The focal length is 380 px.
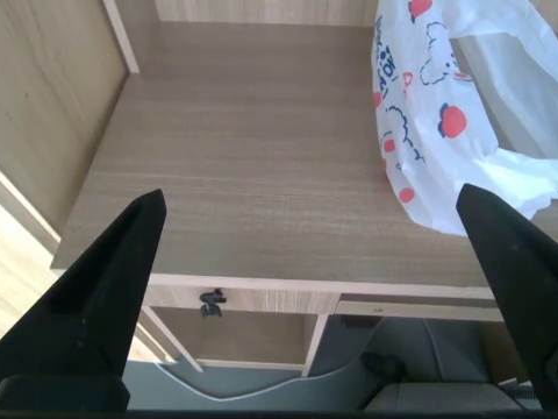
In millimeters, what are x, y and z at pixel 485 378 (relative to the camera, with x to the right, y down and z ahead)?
(528, 435, 988)

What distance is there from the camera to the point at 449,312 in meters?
0.505

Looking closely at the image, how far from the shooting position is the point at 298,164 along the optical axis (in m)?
0.481

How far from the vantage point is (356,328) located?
3.455 feet

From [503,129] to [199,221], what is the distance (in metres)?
0.359

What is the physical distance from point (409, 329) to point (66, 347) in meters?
1.103

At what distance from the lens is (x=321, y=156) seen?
0.490m

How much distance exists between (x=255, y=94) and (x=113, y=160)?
21.5cm

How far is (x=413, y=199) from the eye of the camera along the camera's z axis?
1.285 ft

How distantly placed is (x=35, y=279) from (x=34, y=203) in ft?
0.596

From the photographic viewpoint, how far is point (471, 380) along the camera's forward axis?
3.233 ft

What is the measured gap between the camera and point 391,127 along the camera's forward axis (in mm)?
427

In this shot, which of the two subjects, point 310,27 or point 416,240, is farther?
point 310,27

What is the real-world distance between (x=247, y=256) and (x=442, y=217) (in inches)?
7.76

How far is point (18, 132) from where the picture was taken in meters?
0.371

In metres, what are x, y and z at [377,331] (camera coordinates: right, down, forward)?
(0.264, 0.332, 1.050)

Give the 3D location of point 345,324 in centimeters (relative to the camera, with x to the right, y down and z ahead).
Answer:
(18.0, 31.5, 105.9)

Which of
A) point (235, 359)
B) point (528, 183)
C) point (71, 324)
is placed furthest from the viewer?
point (235, 359)

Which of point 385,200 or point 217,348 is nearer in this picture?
point 385,200

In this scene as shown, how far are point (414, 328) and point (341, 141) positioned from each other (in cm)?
74.9

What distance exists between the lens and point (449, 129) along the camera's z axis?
12.72 inches

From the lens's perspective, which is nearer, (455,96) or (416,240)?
(455,96)

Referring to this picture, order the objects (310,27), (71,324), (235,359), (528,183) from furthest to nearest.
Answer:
(235,359)
(310,27)
(528,183)
(71,324)
